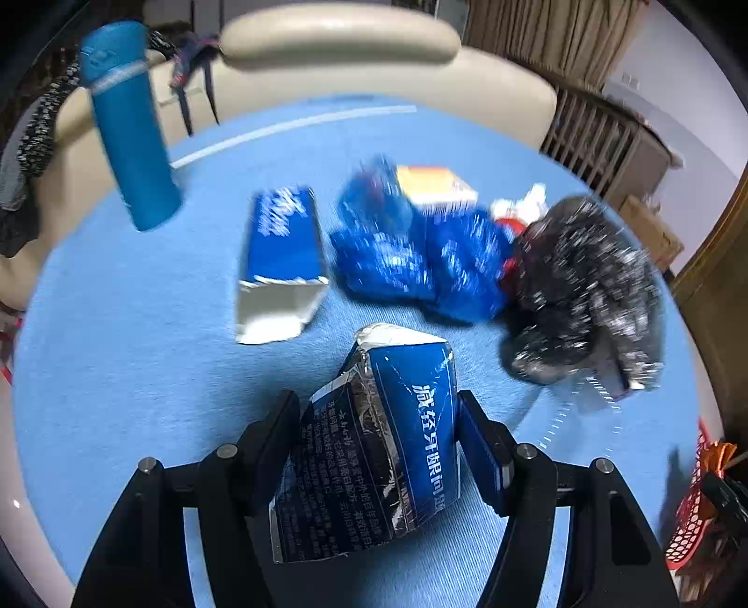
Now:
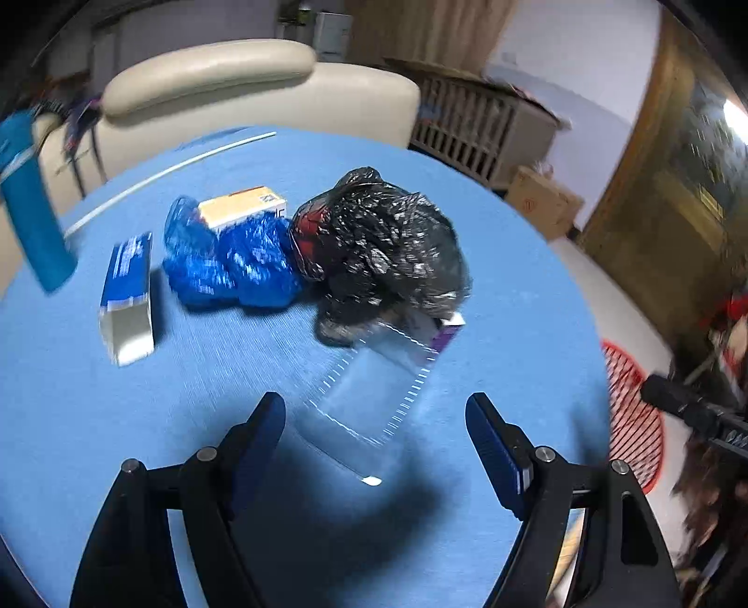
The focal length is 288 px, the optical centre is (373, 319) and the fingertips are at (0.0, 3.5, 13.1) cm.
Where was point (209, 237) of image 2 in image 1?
[410, 220]
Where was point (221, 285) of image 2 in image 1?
[420, 284]
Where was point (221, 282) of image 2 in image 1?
[421, 281]
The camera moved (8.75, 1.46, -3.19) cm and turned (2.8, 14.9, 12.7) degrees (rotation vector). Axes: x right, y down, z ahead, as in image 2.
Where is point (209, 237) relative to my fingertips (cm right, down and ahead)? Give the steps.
Same point in image 1: (410, 220)
Lens distortion: too large to triangulate
Depth ≈ 17.3 cm
Right of the camera ≈ -11.6 cm
Down from the camera ≈ -5.7 cm
Offset = (right, down, depth) − fingertips = (-11.6, -5.7, 17.3) − (0.0, 3.5, 13.1) = (-11.6, -9.2, 4.2) cm
Between the fingers? no
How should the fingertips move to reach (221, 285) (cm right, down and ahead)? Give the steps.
Same point in image 1: (420, 284)
Lens distortion: too large to triangulate
Depth ≈ 17.1 cm
Right of the camera ≈ -10.0 cm
Down from the camera ≈ -2.2 cm
Offset = (right, down, depth) − fingertips = (-10.0, -2.2, 17.1) − (0.0, 3.5, 13.1) = (-10.0, -5.7, 4.0) cm
Between the fingers? no
